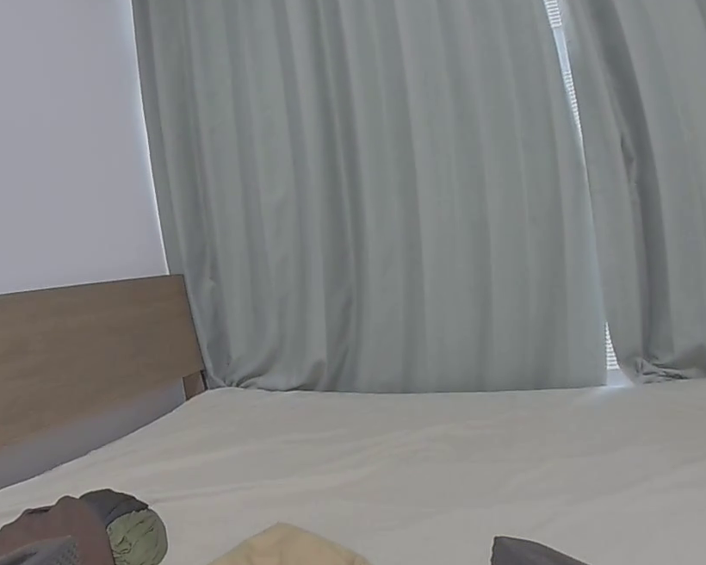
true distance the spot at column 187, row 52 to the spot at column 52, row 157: 69 cm
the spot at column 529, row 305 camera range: 133 cm
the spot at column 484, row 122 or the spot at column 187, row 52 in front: The spot at column 484, row 122
